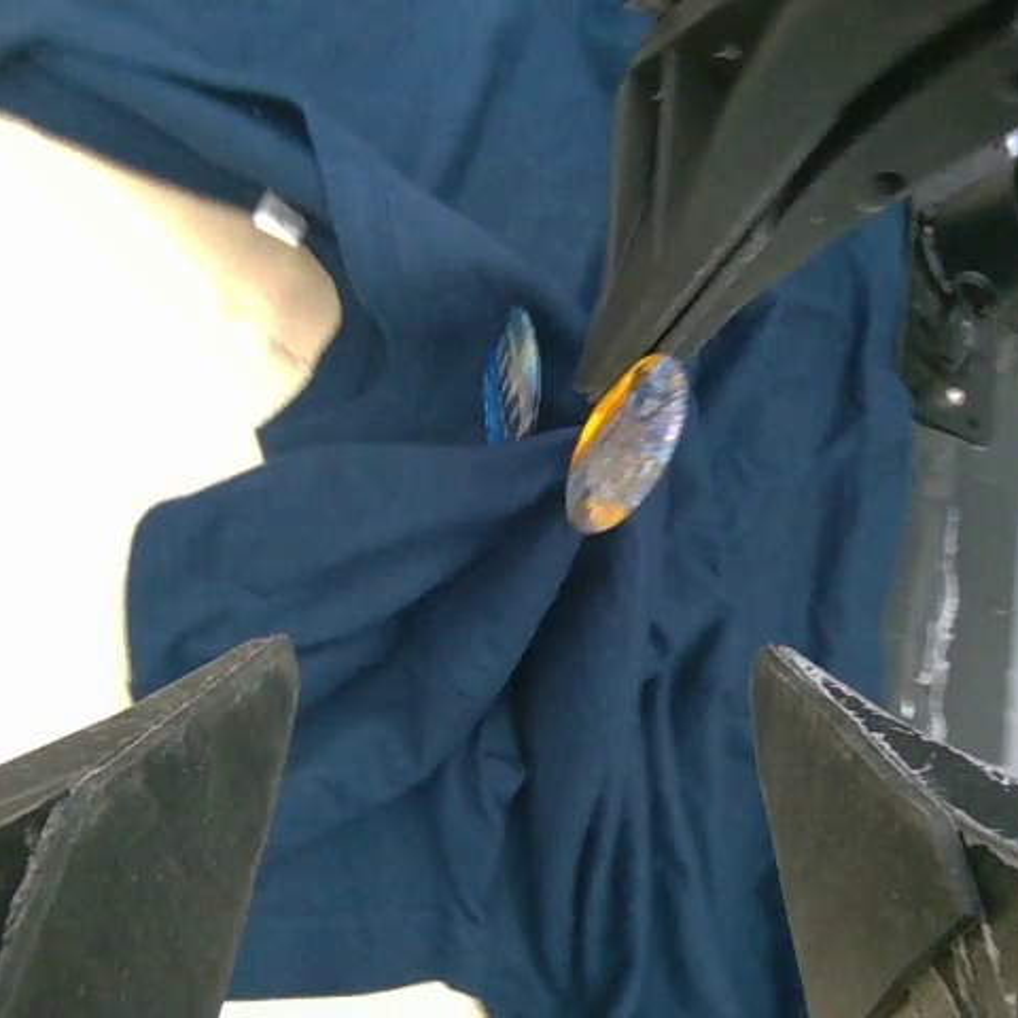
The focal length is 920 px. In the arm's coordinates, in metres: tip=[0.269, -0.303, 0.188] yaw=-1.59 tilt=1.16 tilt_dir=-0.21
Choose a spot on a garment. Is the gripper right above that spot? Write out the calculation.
Garment: at (378, 616)
Going straight down, the gripper lands at: (349, 714)
Gap right in the picture ≈ 0.003 m
Gap up in the picture ≈ 0.027 m
Picture right, in the arm's axes = (cos(yaw), sin(yaw)) = (cos(-1.59), sin(-1.59)) = (-0.019, -1.000)
Picture up, in the arm's axes = (-sin(yaw), cos(yaw)) = (1.000, -0.019)
Move = gap right × picture right + gap up × picture up = 0.003 × (-0.019, -1.000) + 0.027 × (1.000, -0.019) = (0.027, -0.004) m
New position = tip + move = (0.269, -0.303) + (0.027, -0.004) = (0.296, -0.307) m
Distance to move = √(0.027² + (-0.004)²) = 0.027 m
Lined up (within 0.02 m)? 0.027 ≥ 0.02, so no
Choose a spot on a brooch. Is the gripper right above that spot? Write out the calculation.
Brooch: at (628, 442)
Going straight down, the gripper lands at: (349, 714)
Gap right in the picture ≈ 0.038 m
Gap up in the picture ≈ 0.056 m
Picture right, in the arm's axes = (cos(yaw), sin(yaw)) = (cos(-1.59), sin(-1.59)) = (-0.019, -1.000)
Picture up, in the arm's axes = (-sin(yaw), cos(yaw)) = (1.000, -0.019)
Move = gap right × picture right + gap up × picture up = 0.038 × (-0.019, -1.000) + 0.056 × (1.000, -0.019) = (0.055, -0.039) m
New position = tip + move = (0.269, -0.303) + (0.055, -0.039) = (0.324, -0.342) m
Distance to move = √(0.055² + (-0.039)²) = 0.067 m
Lined up (within 0.02 m)? 0.067 ≥ 0.02, so no
